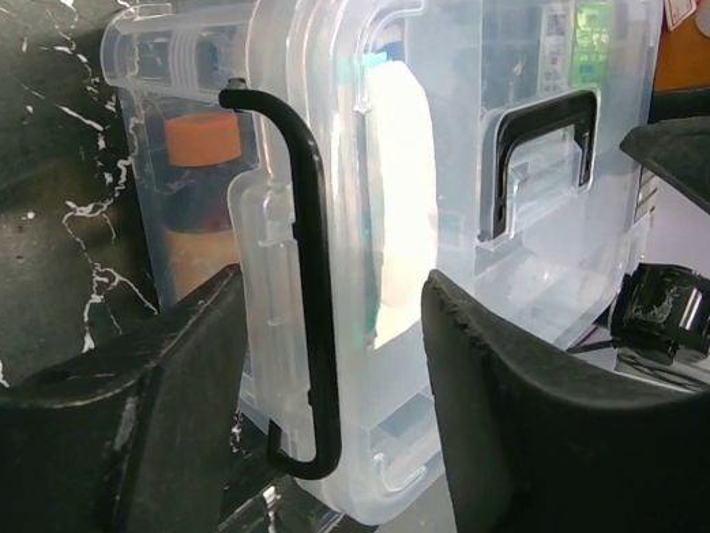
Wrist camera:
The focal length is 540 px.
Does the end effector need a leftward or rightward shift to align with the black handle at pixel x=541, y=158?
I'm going with right.
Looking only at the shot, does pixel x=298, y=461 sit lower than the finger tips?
Yes.
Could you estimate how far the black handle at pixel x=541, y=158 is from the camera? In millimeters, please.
192 mm or so.
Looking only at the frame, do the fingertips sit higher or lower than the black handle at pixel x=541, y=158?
In the frame, the fingertips appear lower than the black handle at pixel x=541, y=158.
